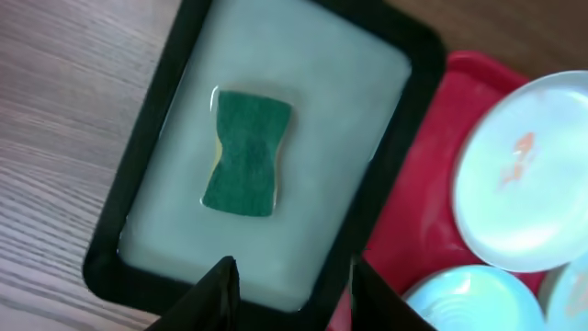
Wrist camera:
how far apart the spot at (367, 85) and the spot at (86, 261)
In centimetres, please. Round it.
25 cm
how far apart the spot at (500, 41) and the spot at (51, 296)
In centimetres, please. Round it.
45 cm
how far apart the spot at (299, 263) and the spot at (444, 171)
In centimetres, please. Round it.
16 cm
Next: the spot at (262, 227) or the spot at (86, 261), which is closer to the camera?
The spot at (86, 261)
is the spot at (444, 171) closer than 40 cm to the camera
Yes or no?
Yes
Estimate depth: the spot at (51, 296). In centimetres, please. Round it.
24 cm
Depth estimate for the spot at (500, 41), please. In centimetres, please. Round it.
27 cm
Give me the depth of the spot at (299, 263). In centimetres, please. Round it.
27 cm
